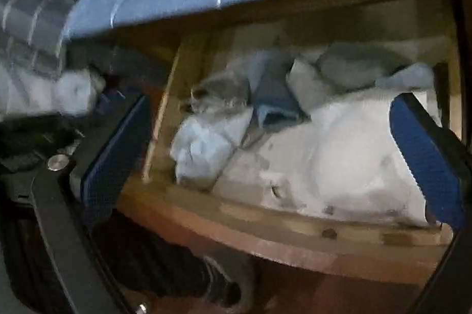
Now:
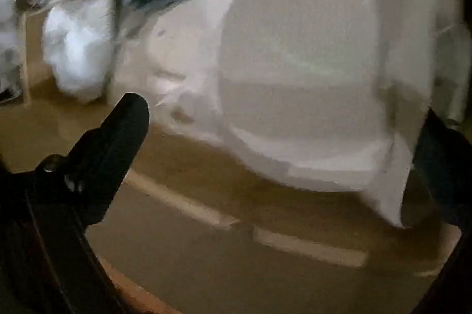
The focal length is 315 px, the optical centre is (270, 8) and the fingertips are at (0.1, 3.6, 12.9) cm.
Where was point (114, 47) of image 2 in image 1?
[231, 154]
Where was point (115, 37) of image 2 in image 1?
[240, 145]
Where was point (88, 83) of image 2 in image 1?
[205, 175]
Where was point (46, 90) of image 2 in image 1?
[165, 174]
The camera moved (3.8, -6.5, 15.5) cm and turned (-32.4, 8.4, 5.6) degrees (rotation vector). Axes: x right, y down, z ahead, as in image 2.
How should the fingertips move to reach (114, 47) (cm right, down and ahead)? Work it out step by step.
In image 1: (231, 154)
Lens distortion: too large to triangulate
Depth by eye ≈ 23.9 cm
Right of the camera ≈ -13.1 cm
Down from the camera ≈ 3.3 cm
Offset = (right, down, depth) - fingertips = (-13.1, 3.3, 23.9) - (0.1, 3.6, 12.9) = (-13.2, -0.3, 11.0) cm
Would the fingertips close on that exact spot? no
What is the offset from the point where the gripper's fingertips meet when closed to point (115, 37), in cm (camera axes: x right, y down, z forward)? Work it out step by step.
In image 1: (240, 145)
Lens distortion: too large to triangulate
Depth by eye ≈ 22.3 cm
Right of the camera ≈ -12.1 cm
Down from the camera ≈ 2.3 cm
Offset = (right, down, depth) - fingertips = (-12.1, 2.3, 22.3) - (0.1, 3.6, 12.9) = (-12.2, -1.3, 9.4) cm
Would the fingertips close on that exact spot? no
